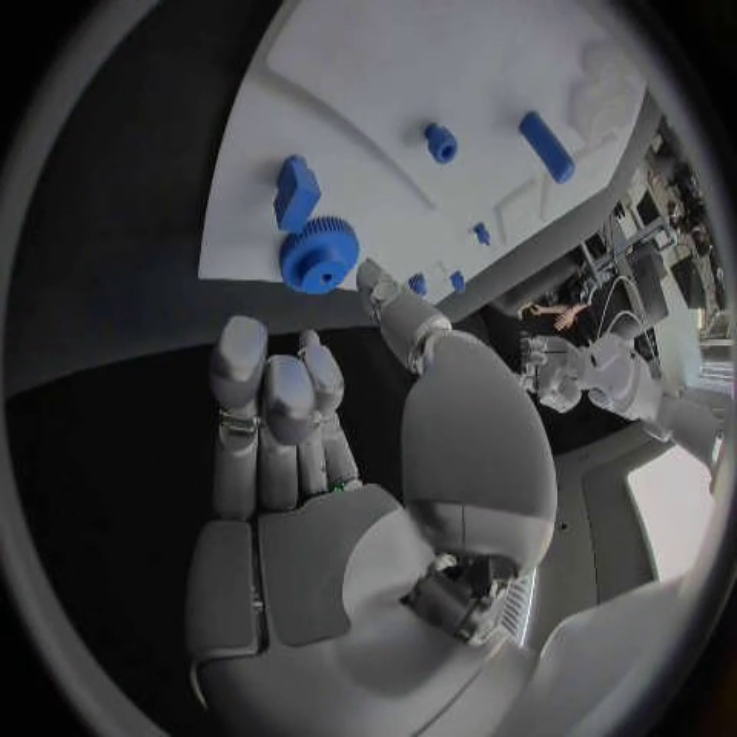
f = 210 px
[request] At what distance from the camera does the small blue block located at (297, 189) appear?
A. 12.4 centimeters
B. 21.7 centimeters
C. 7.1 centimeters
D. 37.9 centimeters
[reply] C
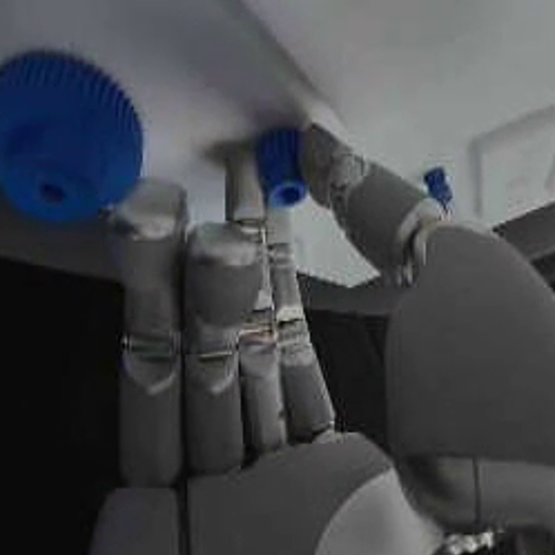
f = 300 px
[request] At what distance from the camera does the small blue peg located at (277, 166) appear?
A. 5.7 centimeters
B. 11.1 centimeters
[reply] B
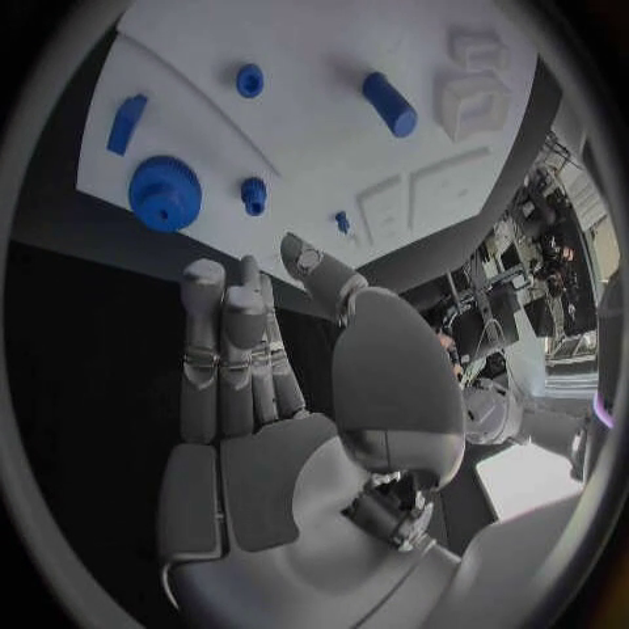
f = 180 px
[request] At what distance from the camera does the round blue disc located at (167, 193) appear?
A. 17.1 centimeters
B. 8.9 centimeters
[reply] B
